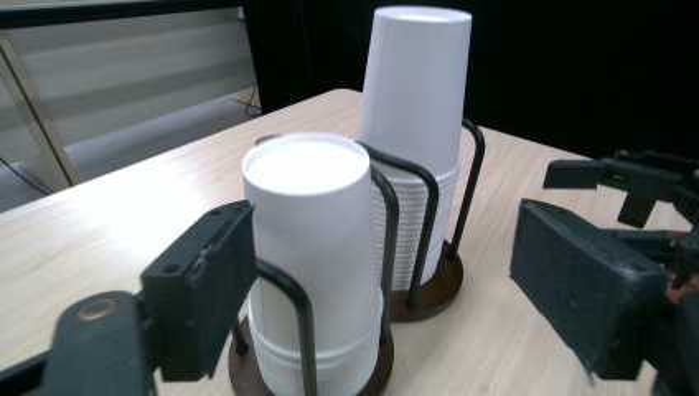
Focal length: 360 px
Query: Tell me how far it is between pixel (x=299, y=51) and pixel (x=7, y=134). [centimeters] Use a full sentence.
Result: The segment joining pixel (x=299, y=51) and pixel (x=7, y=134) has a length of 101.1 centimeters.
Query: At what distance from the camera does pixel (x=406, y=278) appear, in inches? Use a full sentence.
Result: The distance between the lens and pixel (x=406, y=278) is 10.5 inches.
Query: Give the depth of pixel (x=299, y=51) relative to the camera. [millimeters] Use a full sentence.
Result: The range from the camera to pixel (x=299, y=51) is 1292 millimeters.
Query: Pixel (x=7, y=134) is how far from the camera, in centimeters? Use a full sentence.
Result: Seen from the camera, pixel (x=7, y=134) lies at a depth of 118.0 centimeters.
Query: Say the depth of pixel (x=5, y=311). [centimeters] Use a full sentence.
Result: In camera coordinates, pixel (x=5, y=311) has a depth of 26.5 centimeters.
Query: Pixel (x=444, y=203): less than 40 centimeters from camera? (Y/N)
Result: Y
